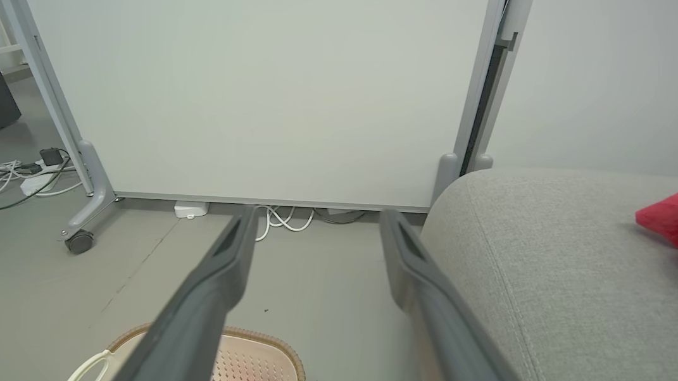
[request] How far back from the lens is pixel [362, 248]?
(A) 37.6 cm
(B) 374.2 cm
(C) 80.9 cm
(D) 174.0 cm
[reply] (C)
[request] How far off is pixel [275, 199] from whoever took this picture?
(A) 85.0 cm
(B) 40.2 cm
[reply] (A)
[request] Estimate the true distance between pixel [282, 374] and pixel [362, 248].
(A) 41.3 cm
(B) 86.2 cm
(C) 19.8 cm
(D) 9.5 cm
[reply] (A)
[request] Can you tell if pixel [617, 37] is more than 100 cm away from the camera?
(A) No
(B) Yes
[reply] (A)
